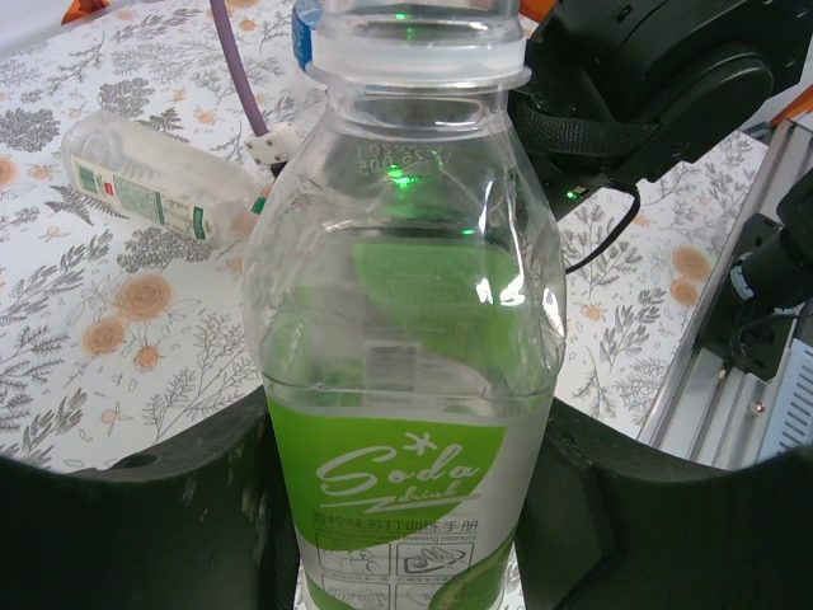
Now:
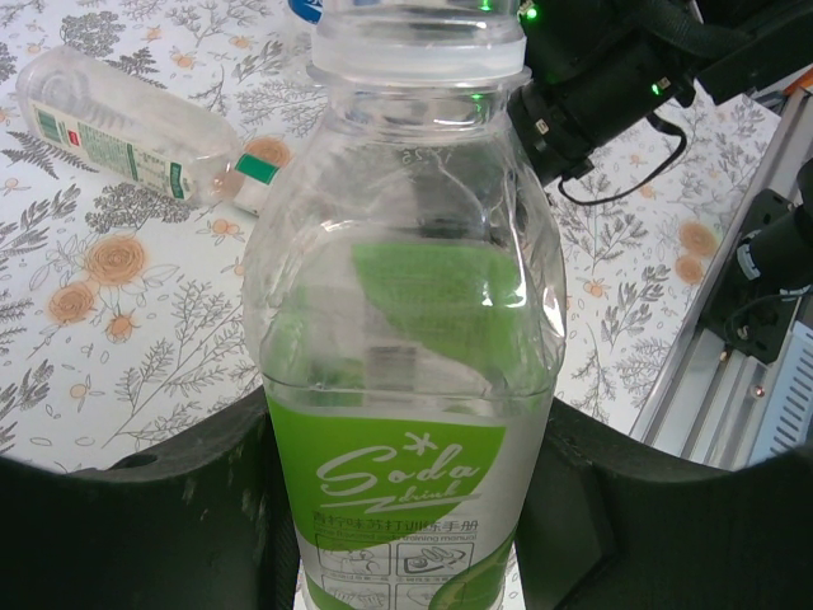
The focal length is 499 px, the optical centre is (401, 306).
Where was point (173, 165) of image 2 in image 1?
[196, 209]
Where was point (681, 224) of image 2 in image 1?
[674, 249]
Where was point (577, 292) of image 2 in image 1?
[575, 316]
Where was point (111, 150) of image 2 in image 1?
[141, 198]
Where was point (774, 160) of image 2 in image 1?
[763, 187]
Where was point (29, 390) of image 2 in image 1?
[65, 416]
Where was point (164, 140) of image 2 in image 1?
[188, 187]
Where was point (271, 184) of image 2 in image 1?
hidden
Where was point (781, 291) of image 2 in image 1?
[776, 310]
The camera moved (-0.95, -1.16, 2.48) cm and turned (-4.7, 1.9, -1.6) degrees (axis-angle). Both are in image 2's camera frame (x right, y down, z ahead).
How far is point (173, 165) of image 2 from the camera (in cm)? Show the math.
Same point in image 1: (196, 209)
Lens distortion: small
With the camera's turn undone = (196, 209) rotated by (4.7, -1.9, 1.6) degrees = (175, 158)
Parallax in y = 158 − 165 = -7 px, too small to triangulate
Estimated depth ≈ 34.4 cm
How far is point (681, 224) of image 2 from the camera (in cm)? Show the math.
Same point in image 1: (674, 249)
Lens distortion: small
With the camera's turn undone = (674, 249) rotated by (4.7, -1.9, 1.6) degrees = (658, 216)
Parallax in x = 658 − 681 = -23 px
Pixels from centre = 658 − 401 = 257 px
Depth = (focal length × move right − pixels from centre × move ahead) ÷ parallax = (499 × (-0.95) − 257 × 2.48) ÷ (-23) = (-474.05 − 637.36) ÷ (-23) = -1111.41 ÷ (-23) = 48.3 cm
